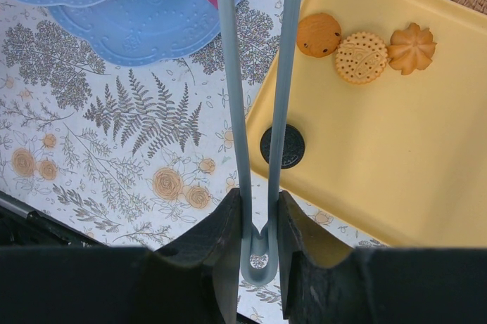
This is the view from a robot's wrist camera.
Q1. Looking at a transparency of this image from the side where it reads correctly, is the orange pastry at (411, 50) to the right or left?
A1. right

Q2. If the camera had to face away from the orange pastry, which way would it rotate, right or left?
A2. left

